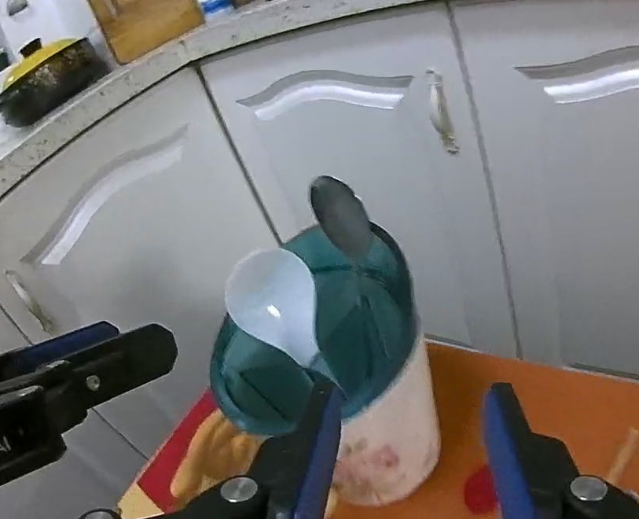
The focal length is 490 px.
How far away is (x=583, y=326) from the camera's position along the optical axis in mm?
624

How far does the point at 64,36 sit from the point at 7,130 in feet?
0.93

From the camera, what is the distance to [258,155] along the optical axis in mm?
809

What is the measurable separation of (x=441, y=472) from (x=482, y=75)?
40.6 centimetres

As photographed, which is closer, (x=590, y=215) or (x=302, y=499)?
(x=302, y=499)

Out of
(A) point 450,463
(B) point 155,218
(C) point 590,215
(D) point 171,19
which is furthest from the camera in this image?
(D) point 171,19

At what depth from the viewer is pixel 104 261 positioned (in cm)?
67.6

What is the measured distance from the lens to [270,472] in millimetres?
91

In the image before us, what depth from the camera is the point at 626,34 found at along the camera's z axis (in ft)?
1.15

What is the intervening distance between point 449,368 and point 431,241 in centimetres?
37.9

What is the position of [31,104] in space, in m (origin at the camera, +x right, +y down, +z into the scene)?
(-0.597, -0.309, 0.826)

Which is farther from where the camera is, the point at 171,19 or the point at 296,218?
the point at 171,19

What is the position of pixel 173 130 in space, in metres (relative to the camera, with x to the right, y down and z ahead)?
(-0.240, -0.206, 0.739)

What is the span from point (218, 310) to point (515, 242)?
1.711 ft

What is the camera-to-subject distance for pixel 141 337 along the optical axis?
161 millimetres

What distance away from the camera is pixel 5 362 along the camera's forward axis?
0.18 m

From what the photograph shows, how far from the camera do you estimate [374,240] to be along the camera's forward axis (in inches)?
10.20

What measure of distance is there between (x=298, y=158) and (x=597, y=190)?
1.472 feet

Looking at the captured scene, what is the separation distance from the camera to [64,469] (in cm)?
63.2

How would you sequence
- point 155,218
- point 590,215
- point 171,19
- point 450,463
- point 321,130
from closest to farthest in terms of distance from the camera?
point 450,463, point 590,215, point 321,130, point 155,218, point 171,19

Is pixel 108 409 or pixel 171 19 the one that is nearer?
pixel 108 409

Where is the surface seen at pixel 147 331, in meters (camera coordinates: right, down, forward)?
(-0.062, 0.025, 0.164)

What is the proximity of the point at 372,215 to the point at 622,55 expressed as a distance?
446mm
